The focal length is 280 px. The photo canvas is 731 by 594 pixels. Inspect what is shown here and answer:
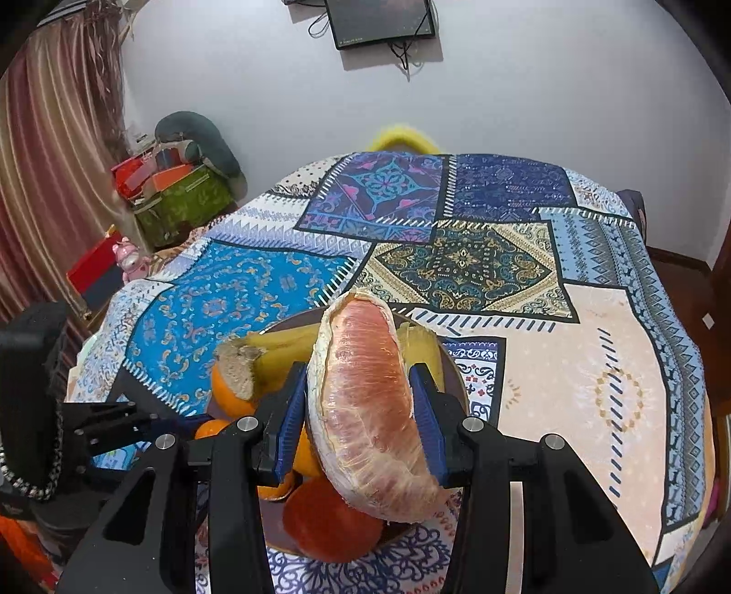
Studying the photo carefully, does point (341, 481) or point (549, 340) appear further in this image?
point (549, 340)

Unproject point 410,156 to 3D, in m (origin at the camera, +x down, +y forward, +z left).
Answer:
(-0.282, 0.486, -0.102)

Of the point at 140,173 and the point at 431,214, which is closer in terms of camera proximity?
the point at 431,214

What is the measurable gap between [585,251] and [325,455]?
363 millimetres

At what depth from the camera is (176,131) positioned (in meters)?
1.084

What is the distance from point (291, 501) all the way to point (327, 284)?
23.2 cm

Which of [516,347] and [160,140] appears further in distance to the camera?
[160,140]

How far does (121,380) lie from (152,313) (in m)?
0.097

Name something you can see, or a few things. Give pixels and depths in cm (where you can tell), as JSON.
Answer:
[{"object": "dark flat screen", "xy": [380, 20]}, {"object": "plain pale grey wall", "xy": [526, 92], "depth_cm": 72.7}]

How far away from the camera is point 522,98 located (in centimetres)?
75.4

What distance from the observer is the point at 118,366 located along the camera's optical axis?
0.259 meters

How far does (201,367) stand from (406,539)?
22.9 cm

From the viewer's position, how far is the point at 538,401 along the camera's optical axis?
16.3cm

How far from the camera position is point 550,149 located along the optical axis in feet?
2.811

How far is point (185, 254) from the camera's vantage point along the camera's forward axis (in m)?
0.407

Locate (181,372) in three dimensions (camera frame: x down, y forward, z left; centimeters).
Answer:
(7.1, 24.4, 18.1)

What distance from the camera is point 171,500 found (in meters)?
0.044

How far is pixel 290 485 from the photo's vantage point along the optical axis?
144mm
